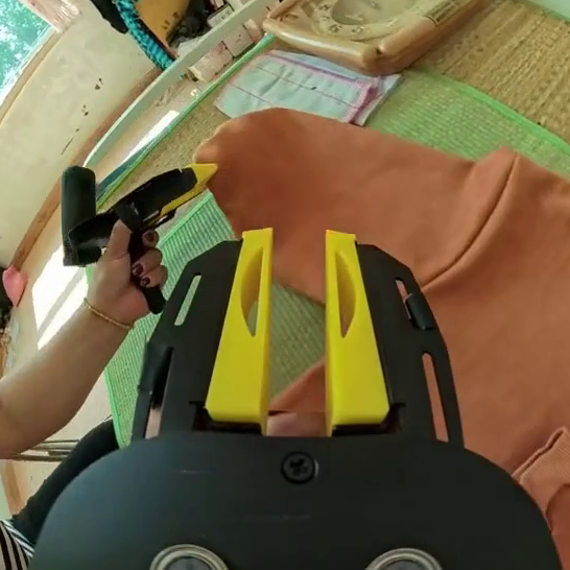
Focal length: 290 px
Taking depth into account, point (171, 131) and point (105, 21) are 2590 mm apart.
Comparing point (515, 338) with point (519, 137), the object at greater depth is point (519, 137).
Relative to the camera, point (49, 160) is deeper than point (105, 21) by 800 mm.
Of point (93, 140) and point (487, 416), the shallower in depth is point (487, 416).
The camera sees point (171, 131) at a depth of 763 mm.
